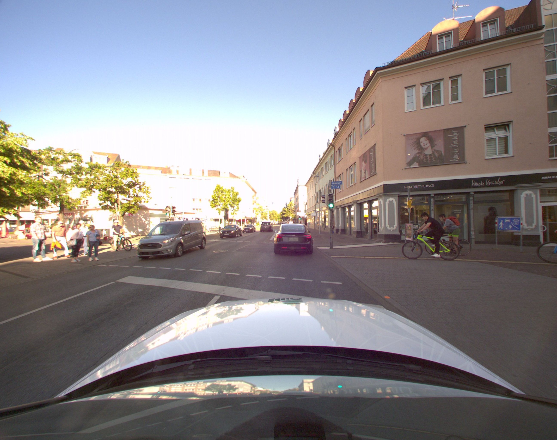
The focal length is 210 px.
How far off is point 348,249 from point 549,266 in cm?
666

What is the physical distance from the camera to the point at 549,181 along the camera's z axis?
10.7 metres

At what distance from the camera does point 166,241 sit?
9524 mm

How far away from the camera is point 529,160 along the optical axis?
11037 mm

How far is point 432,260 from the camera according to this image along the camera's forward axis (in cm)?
754

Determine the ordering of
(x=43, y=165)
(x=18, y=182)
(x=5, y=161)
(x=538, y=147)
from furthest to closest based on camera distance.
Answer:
1. (x=538, y=147)
2. (x=43, y=165)
3. (x=18, y=182)
4. (x=5, y=161)

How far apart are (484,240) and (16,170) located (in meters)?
23.6

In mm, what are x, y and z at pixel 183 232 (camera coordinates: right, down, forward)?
(-5460, 732, 11521)

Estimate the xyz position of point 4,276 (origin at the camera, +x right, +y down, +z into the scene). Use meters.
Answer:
(-9.43, 1.94, 7.07)

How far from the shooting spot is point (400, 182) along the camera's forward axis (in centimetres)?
1312

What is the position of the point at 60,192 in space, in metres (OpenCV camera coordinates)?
(-25.39, -2.99, 23.85)

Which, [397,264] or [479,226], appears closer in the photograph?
[397,264]

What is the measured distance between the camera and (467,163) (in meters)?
12.0

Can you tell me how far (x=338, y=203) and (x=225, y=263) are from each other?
736 inches

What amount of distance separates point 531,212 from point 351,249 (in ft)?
31.3

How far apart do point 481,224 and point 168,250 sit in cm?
1681

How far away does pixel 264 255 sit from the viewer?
31.8 feet

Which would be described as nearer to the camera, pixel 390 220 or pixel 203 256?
pixel 203 256

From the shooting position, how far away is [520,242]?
11.1 metres

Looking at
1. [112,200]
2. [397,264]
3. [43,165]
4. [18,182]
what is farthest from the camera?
[112,200]

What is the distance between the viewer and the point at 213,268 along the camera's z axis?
279 inches

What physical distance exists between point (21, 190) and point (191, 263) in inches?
317

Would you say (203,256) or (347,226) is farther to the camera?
(347,226)
